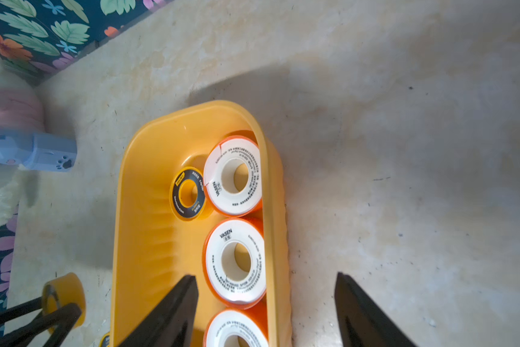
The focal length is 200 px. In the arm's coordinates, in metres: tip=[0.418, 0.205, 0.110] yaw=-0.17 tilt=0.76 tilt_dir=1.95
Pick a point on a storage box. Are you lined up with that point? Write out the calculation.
Storage box: pixel (135, 214)
Going straight down, the gripper lands at: (307, 249)
Gap right in the picture: about -0.168 m
Gap up in the picture: about 0.027 m
Picture right, in the arm's axes = (cos(yaw), sin(yaw)) = (cos(-0.17), sin(-0.17)) = (0.986, -0.169)
Picture up, in the arm's axes = (-sin(yaw), cos(yaw)) = (0.169, 0.986)
Move = gap right * picture right + gap up * picture up = -0.168 * (0.986, -0.169) + 0.027 * (0.169, 0.986) = (-0.161, 0.055) m
Target = tip + move = (0.418, 0.205) + (-0.161, 0.055) = (0.257, 0.260) m
Distance to move = sqrt((-0.161)^2 + 0.055^2) = 0.170 m
Lined up (within 0.02 m)? 0.170 >= 0.02, so no
